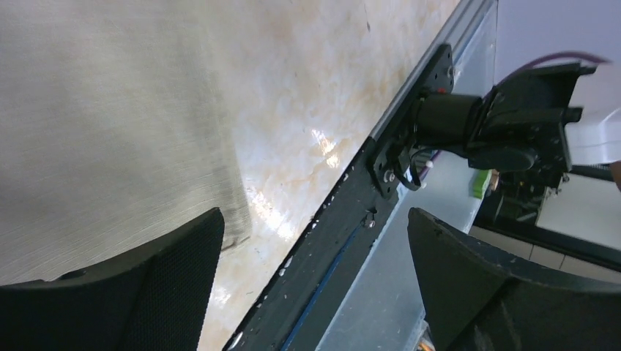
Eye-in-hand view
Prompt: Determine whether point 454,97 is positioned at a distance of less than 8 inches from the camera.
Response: nope

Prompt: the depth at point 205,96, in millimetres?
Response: 163 millimetres

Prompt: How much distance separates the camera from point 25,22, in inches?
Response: 4.2 inches

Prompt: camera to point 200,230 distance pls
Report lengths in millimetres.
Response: 118 millimetres

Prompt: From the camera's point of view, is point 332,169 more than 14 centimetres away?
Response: yep

